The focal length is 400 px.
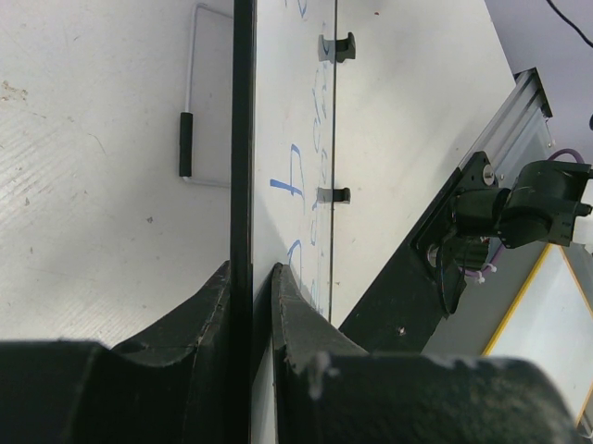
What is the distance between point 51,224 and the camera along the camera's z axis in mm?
271

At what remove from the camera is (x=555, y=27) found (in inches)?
23.93

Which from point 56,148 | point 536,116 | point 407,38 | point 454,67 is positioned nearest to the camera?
point 56,148

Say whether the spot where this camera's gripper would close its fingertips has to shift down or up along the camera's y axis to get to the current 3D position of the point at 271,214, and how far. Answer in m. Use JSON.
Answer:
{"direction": "up", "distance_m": 0.021}

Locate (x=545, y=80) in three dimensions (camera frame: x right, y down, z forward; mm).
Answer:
(401, -230, 674)

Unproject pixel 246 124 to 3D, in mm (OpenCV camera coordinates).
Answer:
(-14, -27, 109)

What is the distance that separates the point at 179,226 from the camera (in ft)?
1.07

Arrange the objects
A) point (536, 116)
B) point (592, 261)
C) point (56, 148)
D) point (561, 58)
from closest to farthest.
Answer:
point (56, 148) → point (561, 58) → point (536, 116) → point (592, 261)

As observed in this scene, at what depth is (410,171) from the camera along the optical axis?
1.648 ft

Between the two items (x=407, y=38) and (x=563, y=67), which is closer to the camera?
(x=407, y=38)

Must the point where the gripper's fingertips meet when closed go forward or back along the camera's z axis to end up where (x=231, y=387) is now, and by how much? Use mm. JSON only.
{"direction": "back", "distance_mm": 40}

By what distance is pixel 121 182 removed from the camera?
300mm

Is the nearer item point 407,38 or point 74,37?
point 74,37

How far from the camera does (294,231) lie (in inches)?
6.92

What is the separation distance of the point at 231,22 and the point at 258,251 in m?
0.31

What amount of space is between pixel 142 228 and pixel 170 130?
84 mm

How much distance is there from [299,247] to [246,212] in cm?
8.2

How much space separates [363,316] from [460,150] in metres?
0.28

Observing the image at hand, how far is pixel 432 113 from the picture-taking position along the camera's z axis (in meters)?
0.53

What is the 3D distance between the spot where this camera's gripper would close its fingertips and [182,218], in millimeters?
199

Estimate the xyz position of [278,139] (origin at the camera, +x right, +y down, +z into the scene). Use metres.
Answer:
(-0.007, -0.029, 0.142)

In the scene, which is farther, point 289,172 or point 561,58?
point 561,58

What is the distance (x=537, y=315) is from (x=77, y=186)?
70.6 cm

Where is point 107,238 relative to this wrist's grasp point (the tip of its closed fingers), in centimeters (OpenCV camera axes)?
(-12.8, -0.6, 14.6)

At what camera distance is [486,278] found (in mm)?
610

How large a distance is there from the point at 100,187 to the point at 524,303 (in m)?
0.65

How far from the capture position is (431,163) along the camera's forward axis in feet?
1.73
